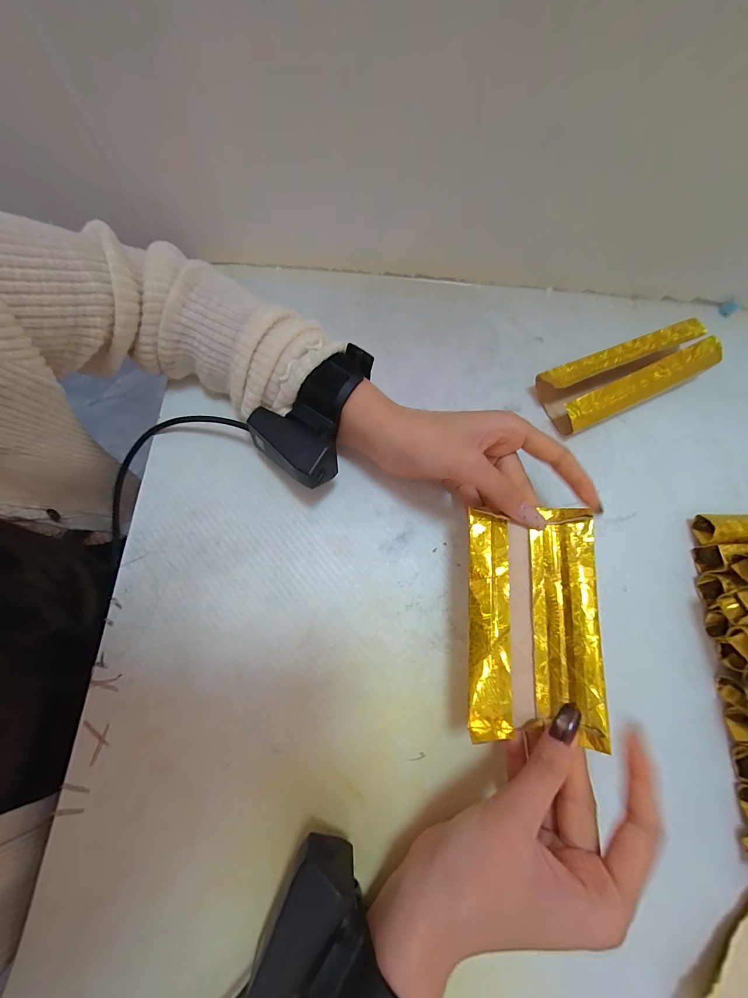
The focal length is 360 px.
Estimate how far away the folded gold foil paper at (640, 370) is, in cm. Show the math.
Endpoints: (543, 407), (718, 338)
Actual size ≈ 16.2 cm
Size in pixels = √((718 − 543)² + (407 − 338)²) = 188 px
Depth = focal length × actual size ÷ size in pixels = 360 × 16.2 ÷ 188 = 31.0 cm
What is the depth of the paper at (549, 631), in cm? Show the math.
Endpoints: (586, 510), (586, 748)
Actual size ≈ 14.1 cm
Size in pixels = 748 − 510 = 238 px
Depth = focal length × actual size ÷ size in pixels = 360 × 14.1 ÷ 238 = 21.3 cm
